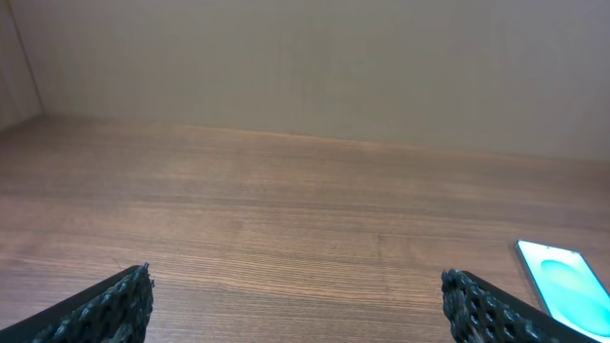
Range to the point at (17, 299), in mm? A rough figure will do. Tell me briefly. -> 271mm or so.
Compared with the point at (401, 82), is the point at (237, 319) farther from the camera? -> no
Please report the distance between the lens and the plain wall at pixel (304, 63). In mm, please. A rough figure will do. Tell me briefly. -> Approximately 567mm.
Camera-to-point at (355, 33) range, in mm? A rough figure will do. Tell me briefly. -> Its depth is about 538mm.
what is distance of the point at (12, 51) to the camera
In mm, please. A rough figure will do. Tell me briefly. -> 561mm.
Say the depth of the point at (296, 178). In mm, please. A rough figure will do. Tell me briefly. -> Estimated at 487mm.
